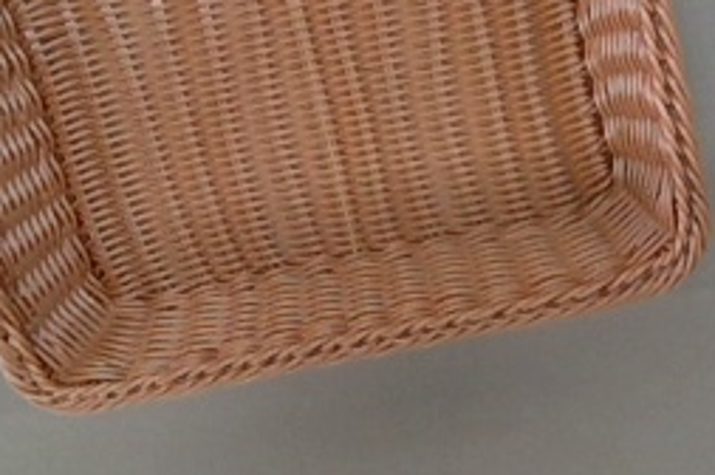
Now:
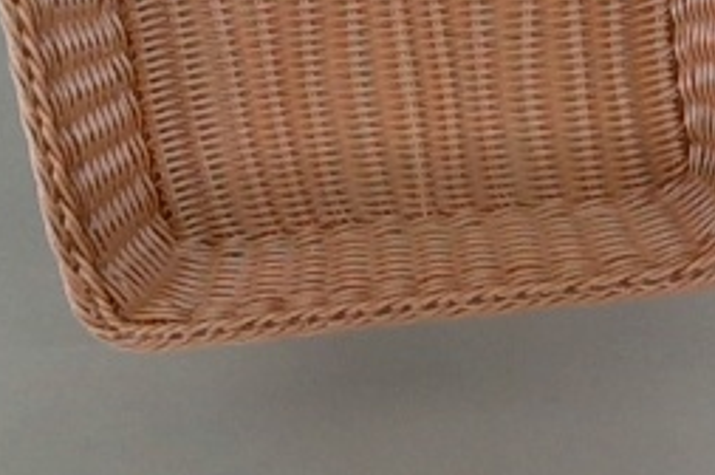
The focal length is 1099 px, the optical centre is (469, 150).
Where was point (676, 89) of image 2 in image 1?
[593, 103]
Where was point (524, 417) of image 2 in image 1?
[477, 446]
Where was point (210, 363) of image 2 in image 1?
[158, 418]
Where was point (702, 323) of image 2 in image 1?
[646, 337]
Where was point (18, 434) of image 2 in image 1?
out of view
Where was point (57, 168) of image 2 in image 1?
out of view
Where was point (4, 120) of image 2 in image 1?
out of view
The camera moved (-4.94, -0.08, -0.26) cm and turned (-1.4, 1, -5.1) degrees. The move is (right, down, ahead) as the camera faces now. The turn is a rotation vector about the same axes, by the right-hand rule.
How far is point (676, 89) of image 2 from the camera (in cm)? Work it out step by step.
In image 1: (593, 103)
Lens distortion: small
Without the rotation = (593, 103) rotated by (1.4, -1, 5.1) degrees = (579, 87)
Disparity in x = 579 - 676 = -97 px
Pixels from centre = 579 - 469 = 110 px
Depth = (focal length · move right - pixels from centre · move ahead) / disparity = (1099 · (-4.94) - 110 · (-0.26)) / (-97) = (-5429.06 - (-28.6)) / (-97) = -5400.46 / (-97) = 55.7 cm
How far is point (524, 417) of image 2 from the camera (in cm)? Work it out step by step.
In image 1: (477, 446)
Lens distortion: small
Without the rotation = (477, 446) rotated by (1.4, -1, 5.1) degrees = (433, 416)
Disparity in x = 433 - 524 = -91 px
Pixels from centre = 433 - 469 = -36 px
Depth = (focal length · move right - pixels from centre · move ahead) / disparity = (1099 · (-4.94) - (-36) · (-0.26)) / (-91) = (-5429.06 - 9.36) / (-91) = -5438.42 / (-91) = 59.8 cm
